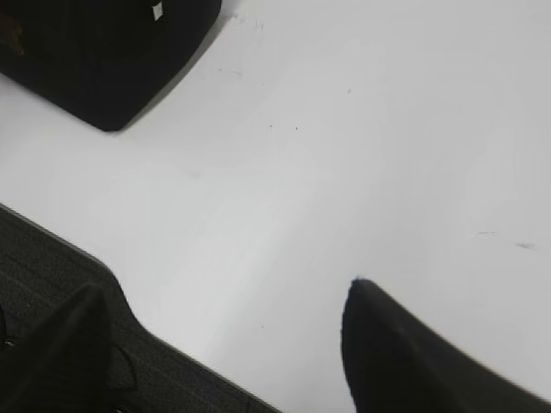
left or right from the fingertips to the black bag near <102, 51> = left
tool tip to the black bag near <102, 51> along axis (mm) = 246
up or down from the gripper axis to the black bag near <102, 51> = up
